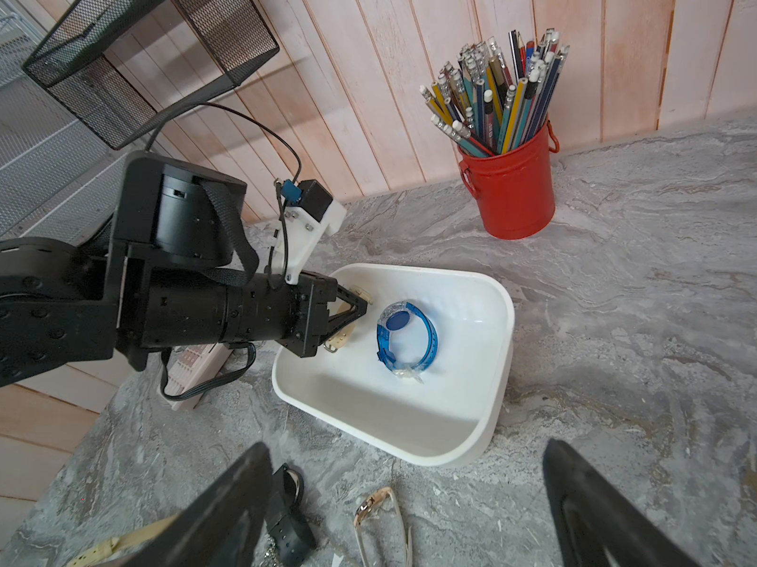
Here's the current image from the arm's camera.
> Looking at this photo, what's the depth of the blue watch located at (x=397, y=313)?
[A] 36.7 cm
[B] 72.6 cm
[A]
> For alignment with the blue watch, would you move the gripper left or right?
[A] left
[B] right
[A]
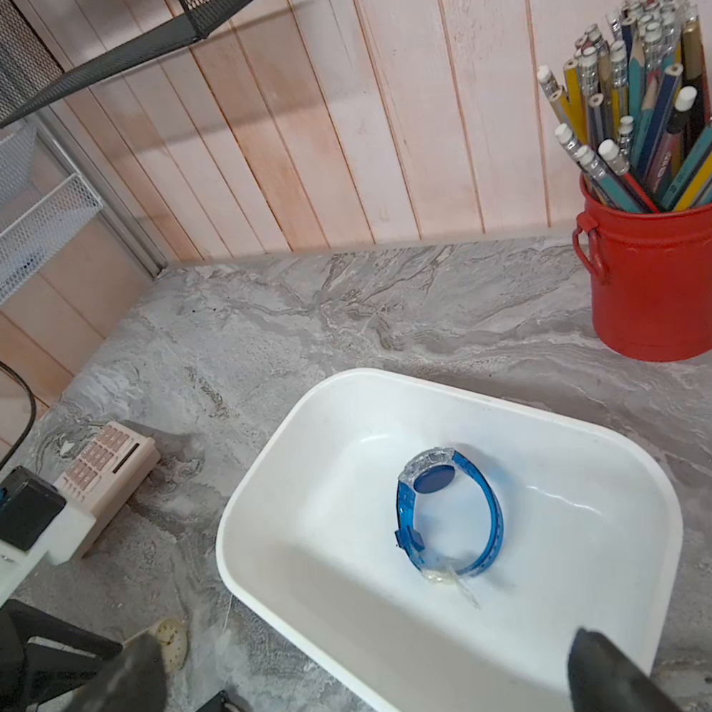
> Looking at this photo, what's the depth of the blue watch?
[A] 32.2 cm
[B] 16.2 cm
[A]
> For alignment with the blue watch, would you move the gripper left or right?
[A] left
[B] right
[B]
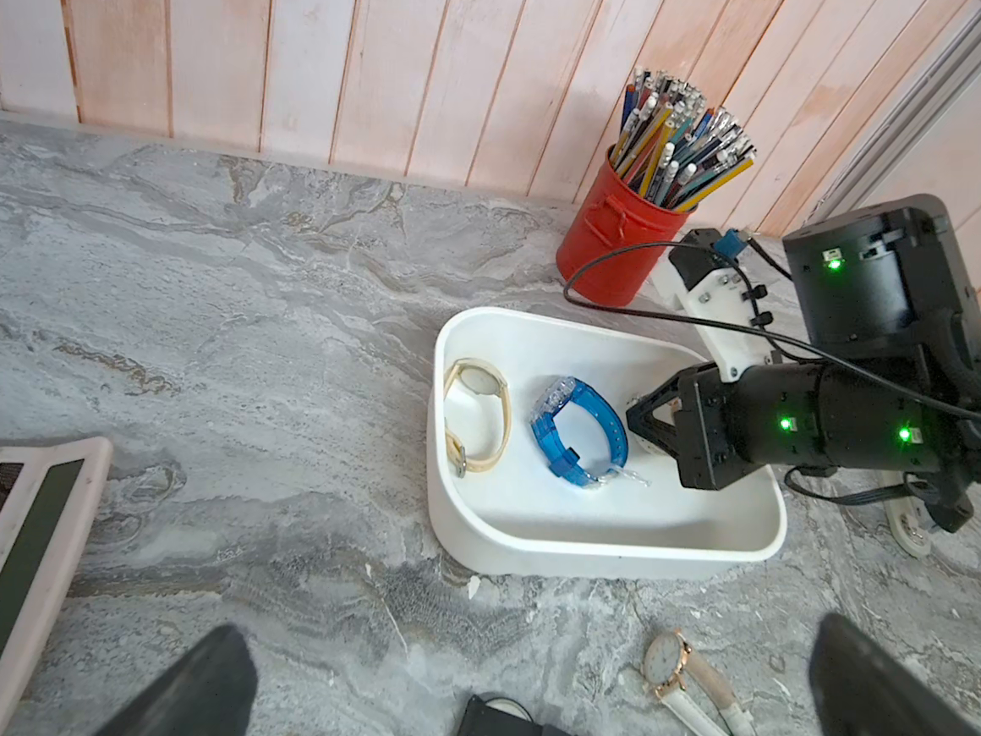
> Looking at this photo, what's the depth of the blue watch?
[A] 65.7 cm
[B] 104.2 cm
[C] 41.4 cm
[C]
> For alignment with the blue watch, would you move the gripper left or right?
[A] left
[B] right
[B]
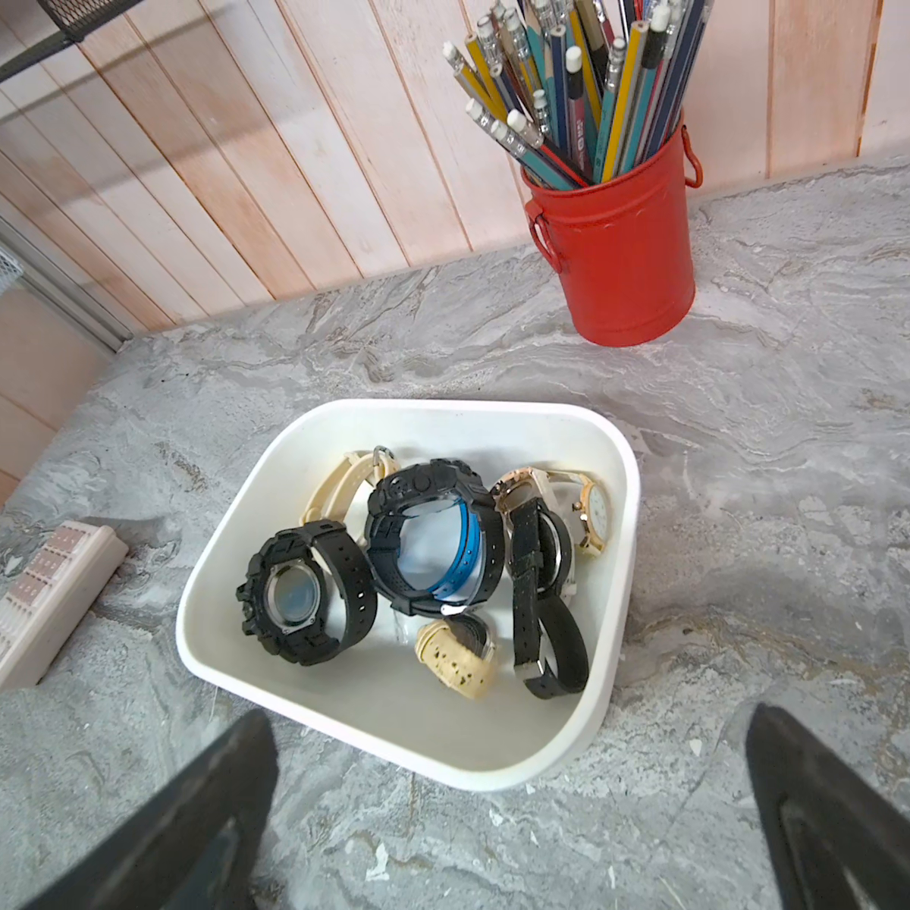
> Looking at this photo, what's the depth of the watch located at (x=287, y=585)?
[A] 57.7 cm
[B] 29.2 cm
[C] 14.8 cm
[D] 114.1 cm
[B]
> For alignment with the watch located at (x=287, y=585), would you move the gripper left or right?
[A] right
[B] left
[B]
